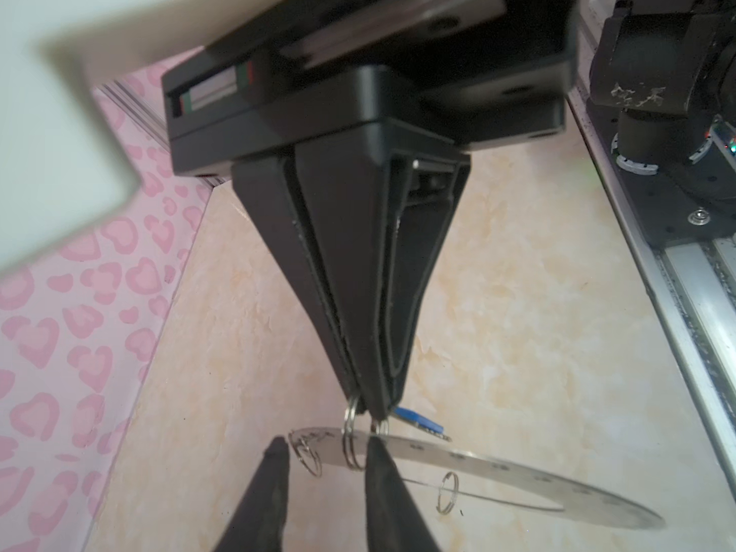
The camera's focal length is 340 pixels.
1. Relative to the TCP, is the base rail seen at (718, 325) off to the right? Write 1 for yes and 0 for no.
1
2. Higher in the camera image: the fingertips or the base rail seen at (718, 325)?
the base rail seen at (718, 325)
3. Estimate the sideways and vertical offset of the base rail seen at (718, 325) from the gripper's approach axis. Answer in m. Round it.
right 0.31 and down 0.07
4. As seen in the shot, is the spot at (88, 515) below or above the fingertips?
below
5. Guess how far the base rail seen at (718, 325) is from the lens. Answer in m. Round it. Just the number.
0.26
